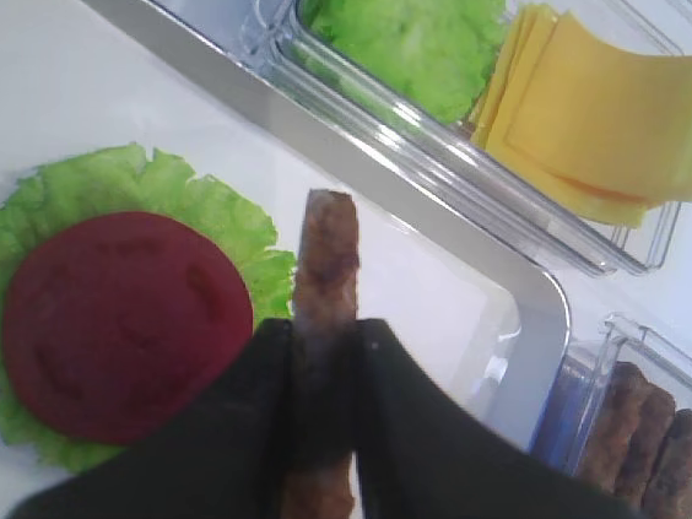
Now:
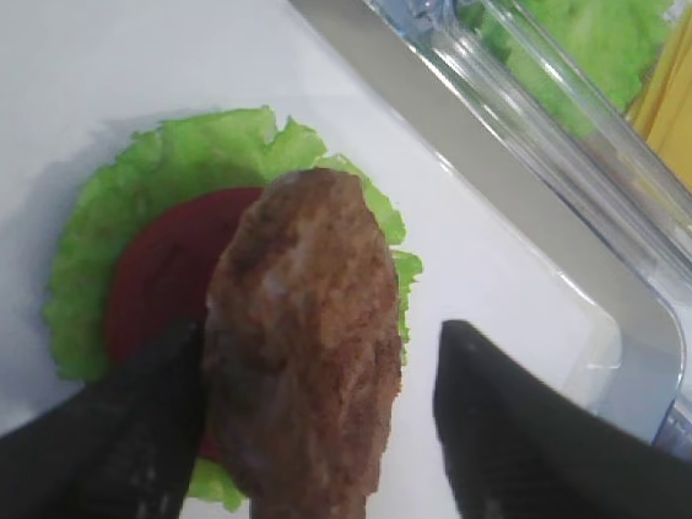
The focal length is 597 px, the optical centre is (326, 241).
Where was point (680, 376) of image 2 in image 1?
[568, 332]
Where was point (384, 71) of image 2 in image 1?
[248, 101]
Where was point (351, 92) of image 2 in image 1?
[223, 122]
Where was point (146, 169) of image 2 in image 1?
[32, 208]
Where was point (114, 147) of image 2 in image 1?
[11, 194]
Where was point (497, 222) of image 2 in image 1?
[378, 218]
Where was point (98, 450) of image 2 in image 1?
on the gripper
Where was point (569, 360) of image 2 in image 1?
[468, 332]
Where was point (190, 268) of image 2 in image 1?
[74, 283]
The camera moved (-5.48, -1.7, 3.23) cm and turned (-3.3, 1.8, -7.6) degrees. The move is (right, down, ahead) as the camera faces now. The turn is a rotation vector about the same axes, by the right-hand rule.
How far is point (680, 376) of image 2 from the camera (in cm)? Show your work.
In image 1: (568, 332)
Lens distortion: small
Without the rotation = (568, 332) rotated by (3.3, -1.8, 7.6) degrees = (533, 326)
Shift in x = 533 - 680 = -147 px
Pixels from centre = 533 - 326 = 207 px
Depth = (focal length * move right - pixels from centre * move ahead) / shift = (597 * (-5.48) - 207 * 3.23) / (-147) = (-3271.56 - 668.61) / (-147) = -3940.17 / (-147) = 26.8 cm
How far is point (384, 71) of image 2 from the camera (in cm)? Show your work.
In image 1: (248, 101)
Lens distortion: small
Without the rotation = (248, 101) rotated by (3.3, -1.8, 7.6) degrees = (249, 53)
Shift in x = 249 - 384 = -135 px
Pixels from centre = 249 - 326 = -77 px
Depth = (focal length * move right - pixels from centre * move ahead) / shift = (597 * (-5.48) - (-77) * 3.23) / (-135) = (-3271.56 - (-248.71)) / (-135) = -3022.85 / (-135) = 22.4 cm
